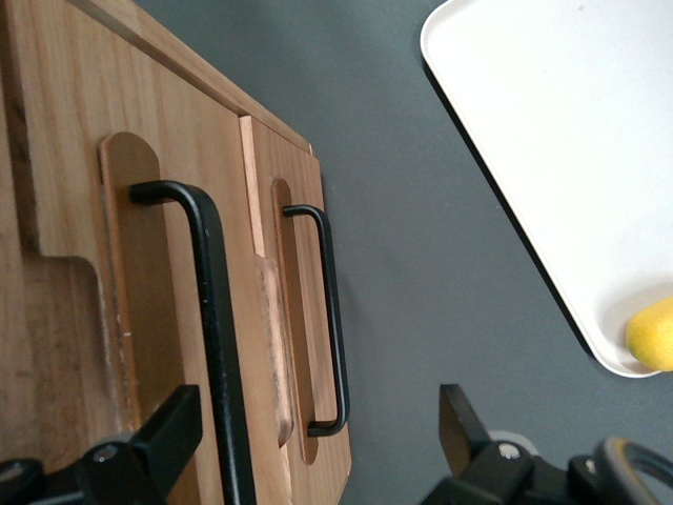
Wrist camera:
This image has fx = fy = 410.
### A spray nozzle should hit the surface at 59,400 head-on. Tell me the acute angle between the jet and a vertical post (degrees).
88

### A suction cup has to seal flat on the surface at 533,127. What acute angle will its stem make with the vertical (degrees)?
7

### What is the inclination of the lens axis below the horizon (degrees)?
75

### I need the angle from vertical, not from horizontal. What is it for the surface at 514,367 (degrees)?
90

